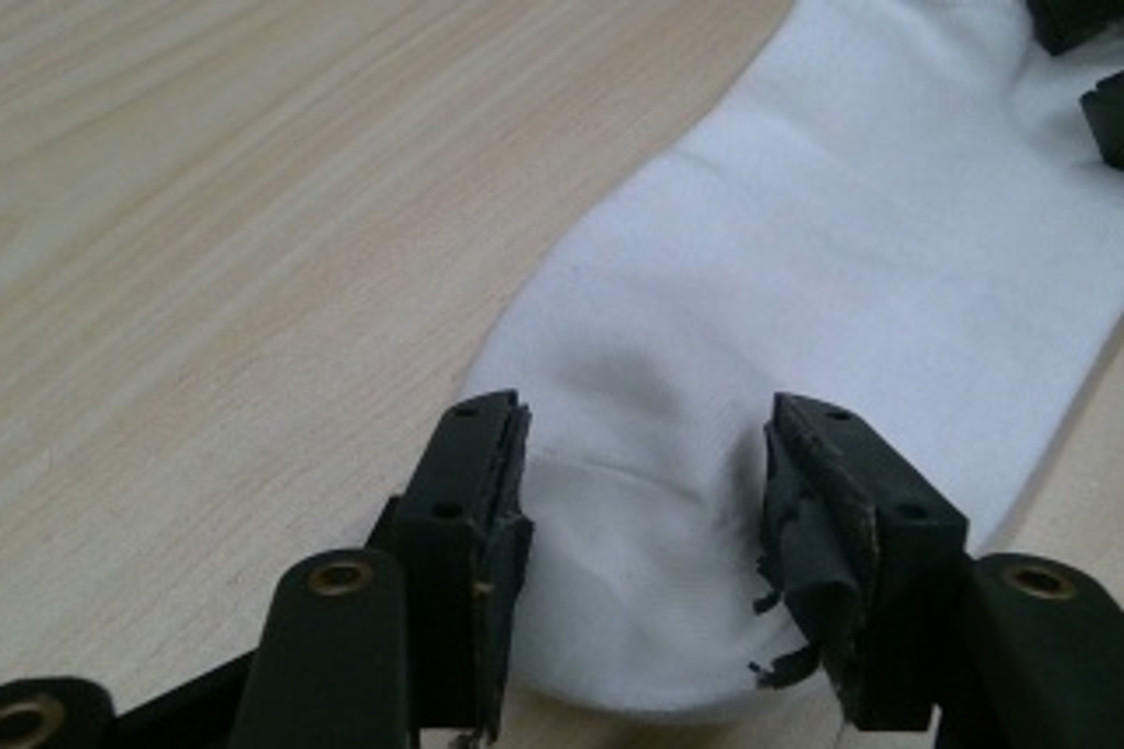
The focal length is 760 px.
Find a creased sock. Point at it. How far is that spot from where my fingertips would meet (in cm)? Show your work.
Where the fingertips would meet: at (646, 470), depth ≈ 11.4 cm
Creased sock: at (870, 225), depth ≈ 13.7 cm
Ahead = object depth − fingertip depth = 13.7 − 11.4 = 2.3 cm
Right of the fingertips ≈ 4.2 cm
Down from the fingertips ≈ -4.3 cm
Total distance = √(ahead² + right² + down²) = √(2.3² + 4.2² + (-4.3)²) = 6.4 cm
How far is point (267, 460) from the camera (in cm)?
12.3
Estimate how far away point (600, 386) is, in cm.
10.6
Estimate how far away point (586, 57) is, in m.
0.17
